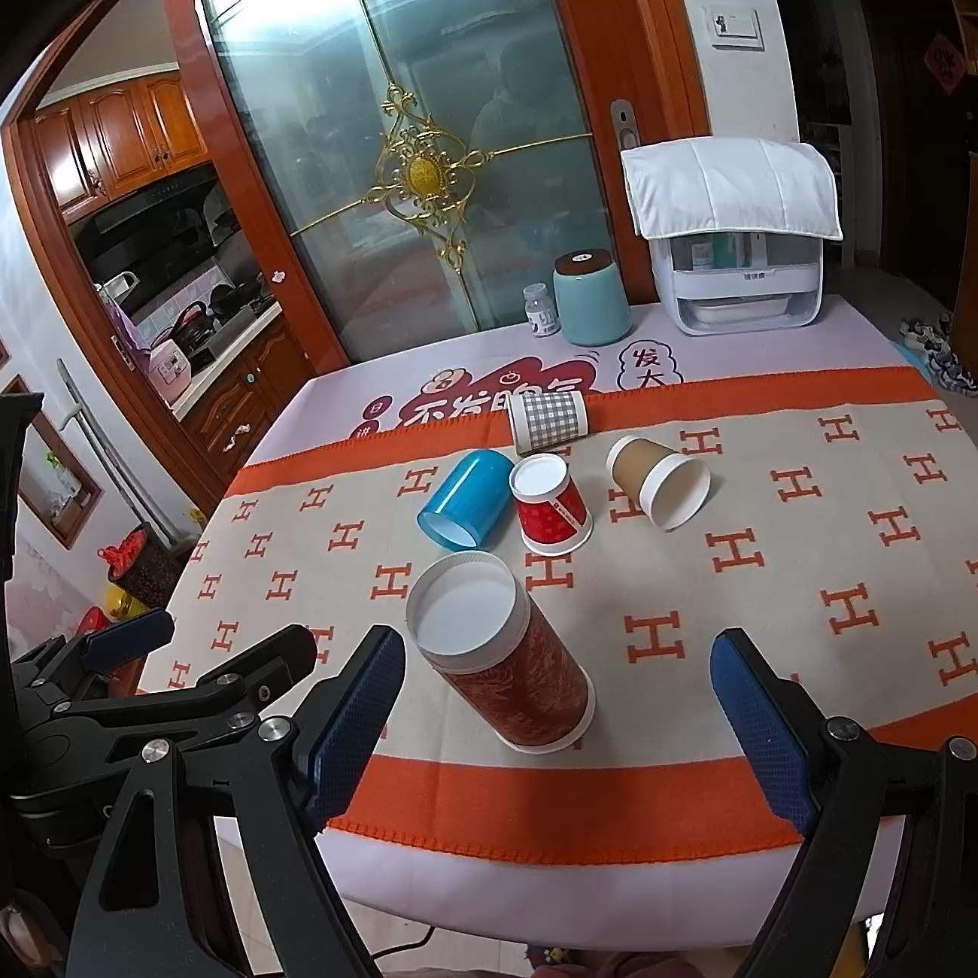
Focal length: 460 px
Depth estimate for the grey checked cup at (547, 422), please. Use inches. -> 20.6in
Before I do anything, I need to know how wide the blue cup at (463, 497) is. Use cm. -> 7.1cm
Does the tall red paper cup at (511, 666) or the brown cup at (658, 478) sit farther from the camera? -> The brown cup
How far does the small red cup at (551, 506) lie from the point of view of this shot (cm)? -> 41.5cm
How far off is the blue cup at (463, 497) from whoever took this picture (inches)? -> 17.9in
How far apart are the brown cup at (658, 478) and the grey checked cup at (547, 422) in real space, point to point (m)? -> 0.174m
